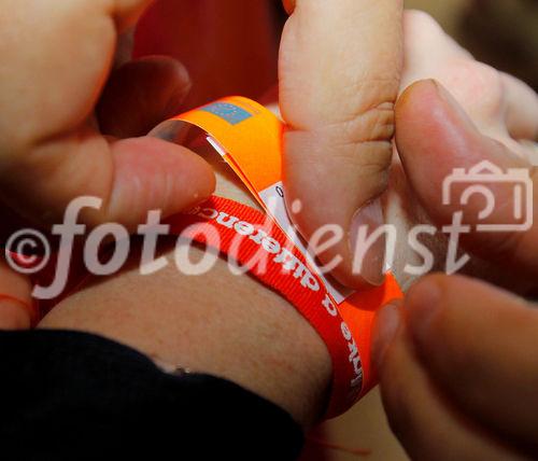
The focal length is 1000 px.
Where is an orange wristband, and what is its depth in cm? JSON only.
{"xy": [265, 183], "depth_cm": 19.1}
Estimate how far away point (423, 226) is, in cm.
20.4
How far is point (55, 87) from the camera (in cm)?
16.3
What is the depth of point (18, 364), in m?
0.164
